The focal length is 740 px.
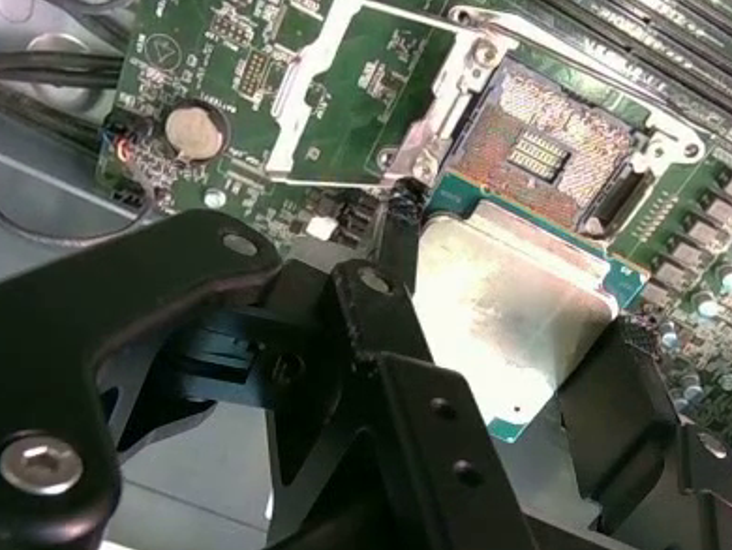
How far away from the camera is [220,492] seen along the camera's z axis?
213 mm

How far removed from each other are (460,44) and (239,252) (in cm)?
16.5

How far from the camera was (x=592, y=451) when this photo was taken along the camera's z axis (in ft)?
0.44

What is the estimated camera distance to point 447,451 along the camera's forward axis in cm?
8.0

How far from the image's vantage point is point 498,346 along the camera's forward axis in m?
0.15

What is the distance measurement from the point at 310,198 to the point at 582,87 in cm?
10.7

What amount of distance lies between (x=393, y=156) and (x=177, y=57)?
8.1cm

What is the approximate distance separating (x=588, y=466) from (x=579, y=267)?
0.134 feet

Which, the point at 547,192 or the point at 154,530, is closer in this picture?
the point at 154,530

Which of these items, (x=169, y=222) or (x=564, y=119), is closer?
(x=169, y=222)

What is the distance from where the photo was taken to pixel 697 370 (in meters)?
0.31

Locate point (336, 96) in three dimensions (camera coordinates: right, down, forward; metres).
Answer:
(-0.009, -0.062, 0.268)

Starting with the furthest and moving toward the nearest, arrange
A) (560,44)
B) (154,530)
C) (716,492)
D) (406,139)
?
(406,139), (560,44), (154,530), (716,492)

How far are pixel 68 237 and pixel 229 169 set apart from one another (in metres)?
0.06

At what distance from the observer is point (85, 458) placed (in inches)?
2.65

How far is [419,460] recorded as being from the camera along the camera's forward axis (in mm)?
77

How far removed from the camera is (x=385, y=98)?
10.46 inches

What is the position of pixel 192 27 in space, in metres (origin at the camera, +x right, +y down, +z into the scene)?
(-0.057, -0.082, 0.263)

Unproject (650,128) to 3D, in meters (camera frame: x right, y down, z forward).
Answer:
(0.100, -0.052, 0.256)

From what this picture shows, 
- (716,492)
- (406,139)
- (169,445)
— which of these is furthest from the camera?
(406,139)

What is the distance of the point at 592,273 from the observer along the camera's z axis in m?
0.15

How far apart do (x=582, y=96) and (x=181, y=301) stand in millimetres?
198

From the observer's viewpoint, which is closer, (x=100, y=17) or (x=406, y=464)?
(x=406, y=464)
